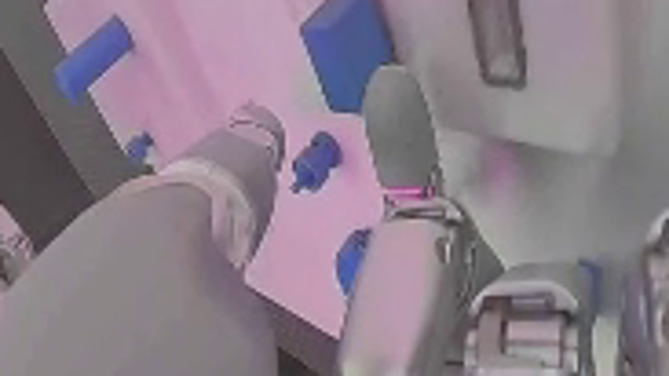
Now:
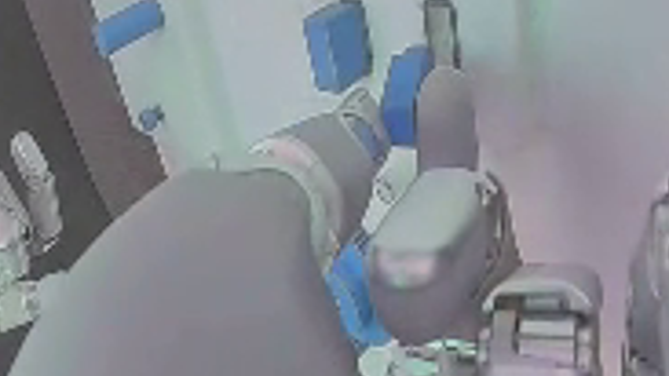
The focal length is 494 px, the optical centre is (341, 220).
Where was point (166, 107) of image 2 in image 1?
[155, 134]
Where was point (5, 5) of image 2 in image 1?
out of view
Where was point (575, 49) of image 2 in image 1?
out of view
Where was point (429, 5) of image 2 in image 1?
out of view
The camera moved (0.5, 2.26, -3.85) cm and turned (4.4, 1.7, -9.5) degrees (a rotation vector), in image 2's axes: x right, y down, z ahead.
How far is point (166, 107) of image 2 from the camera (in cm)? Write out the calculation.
Same point in image 1: (155, 134)
Lens distortion: too large to triangulate
Estimated depth ≈ 31.4 cm
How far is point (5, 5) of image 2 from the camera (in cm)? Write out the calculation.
Same point in image 1: out of view, so can't triangulate
Estimated depth ≈ 84.6 cm
